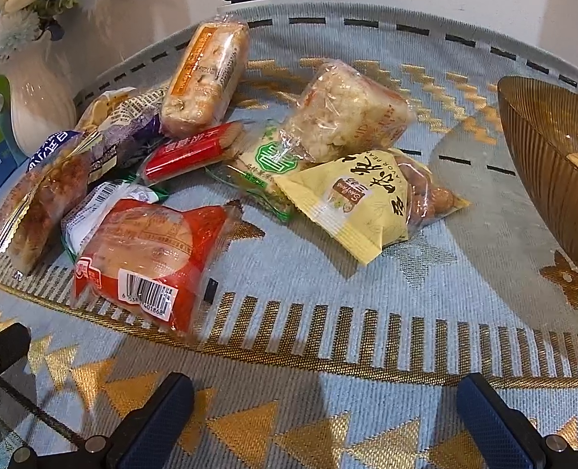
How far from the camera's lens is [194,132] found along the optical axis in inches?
6.89

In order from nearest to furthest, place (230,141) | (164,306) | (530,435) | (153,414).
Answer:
(530,435), (153,414), (164,306), (230,141)

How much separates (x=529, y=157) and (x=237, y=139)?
0.492 ft

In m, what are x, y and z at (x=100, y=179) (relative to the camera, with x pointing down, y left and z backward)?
(-0.044, 0.131, -0.186)

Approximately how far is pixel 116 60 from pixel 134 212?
25.9 centimetres

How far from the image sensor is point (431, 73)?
210 millimetres

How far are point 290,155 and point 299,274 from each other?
0.064 meters

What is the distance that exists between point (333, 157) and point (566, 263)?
149mm

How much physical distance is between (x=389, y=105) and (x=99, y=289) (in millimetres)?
166

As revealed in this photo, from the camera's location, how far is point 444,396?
9.2 cm

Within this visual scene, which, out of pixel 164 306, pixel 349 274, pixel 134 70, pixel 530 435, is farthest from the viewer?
pixel 134 70

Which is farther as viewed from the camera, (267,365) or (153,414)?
(267,365)

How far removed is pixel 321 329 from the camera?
0.392 ft

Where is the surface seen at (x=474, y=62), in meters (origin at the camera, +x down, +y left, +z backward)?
(-0.150, -0.143, -0.193)

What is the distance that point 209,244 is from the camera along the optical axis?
0.466ft

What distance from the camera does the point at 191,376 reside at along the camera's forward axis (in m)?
0.110

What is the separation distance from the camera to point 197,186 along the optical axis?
18.2 cm

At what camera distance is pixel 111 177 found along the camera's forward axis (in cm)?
19.1

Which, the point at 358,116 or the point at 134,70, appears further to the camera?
the point at 134,70

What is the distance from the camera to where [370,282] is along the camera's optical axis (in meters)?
0.134

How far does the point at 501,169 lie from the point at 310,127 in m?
0.154

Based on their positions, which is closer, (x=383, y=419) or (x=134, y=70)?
(x=383, y=419)

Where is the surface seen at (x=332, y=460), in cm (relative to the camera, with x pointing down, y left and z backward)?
(7.3, -1.3, -8.1)
